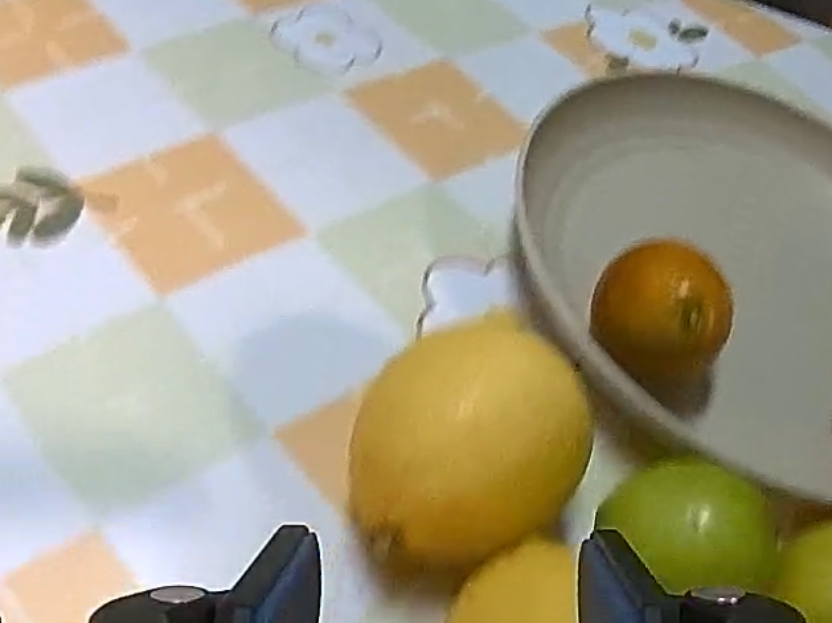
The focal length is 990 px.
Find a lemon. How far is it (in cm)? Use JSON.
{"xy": [468, 446], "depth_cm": 22.3}
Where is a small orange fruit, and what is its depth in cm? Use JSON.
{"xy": [660, 302], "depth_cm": 27.9}
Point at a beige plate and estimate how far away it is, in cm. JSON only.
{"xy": [830, 254], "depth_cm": 37.2}
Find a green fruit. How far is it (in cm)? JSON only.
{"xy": [697, 523], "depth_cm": 23.6}
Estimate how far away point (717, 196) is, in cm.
37.3
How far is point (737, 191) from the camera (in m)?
0.378
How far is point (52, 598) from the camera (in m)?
0.220
